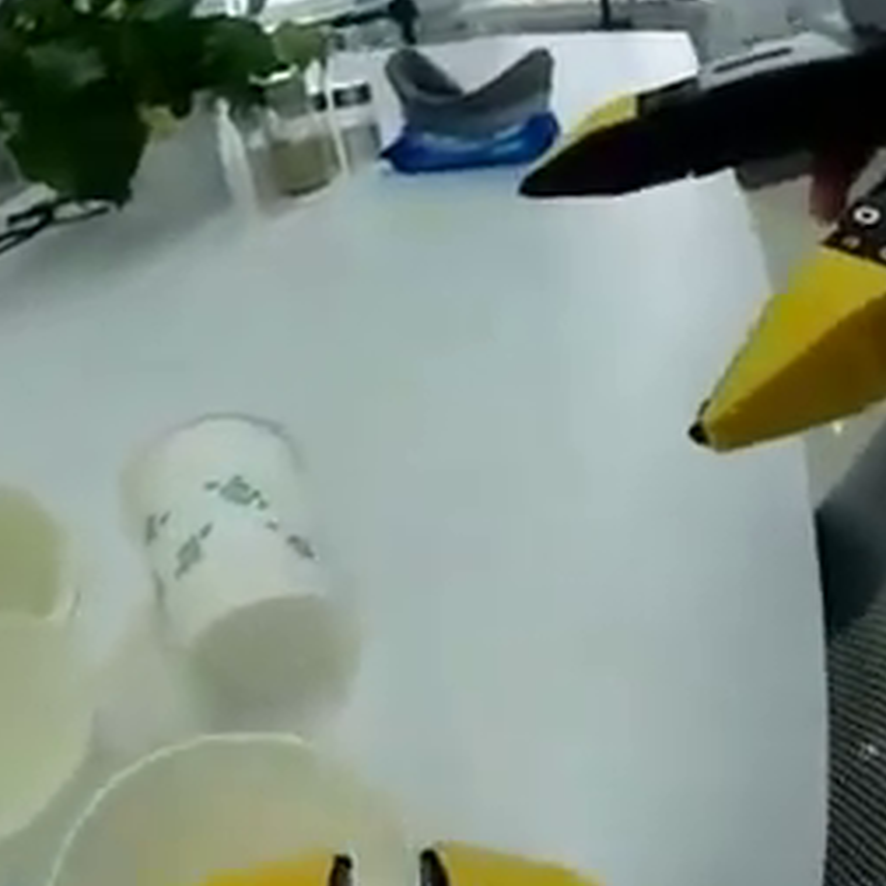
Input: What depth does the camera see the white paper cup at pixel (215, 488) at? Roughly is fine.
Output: 0.24 meters.
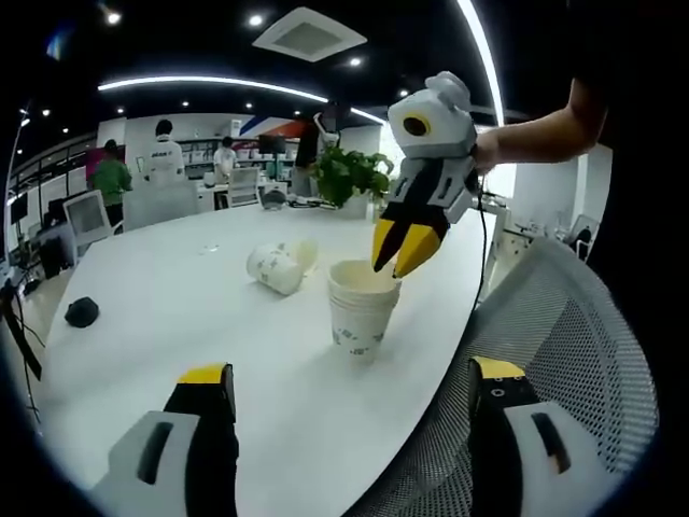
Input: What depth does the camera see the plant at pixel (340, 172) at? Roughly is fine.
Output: 0.80 meters.
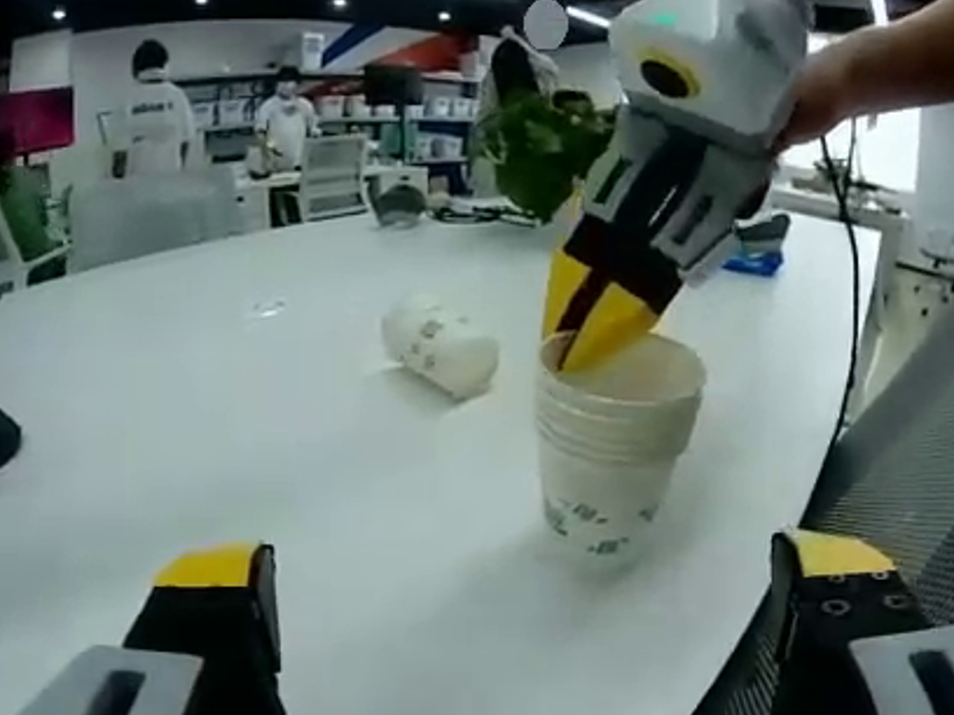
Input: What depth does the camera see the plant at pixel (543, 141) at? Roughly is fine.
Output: 0.82 meters.
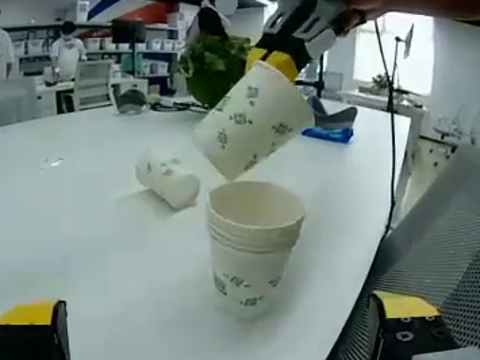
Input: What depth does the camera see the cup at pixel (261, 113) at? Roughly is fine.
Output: 0.22 meters.
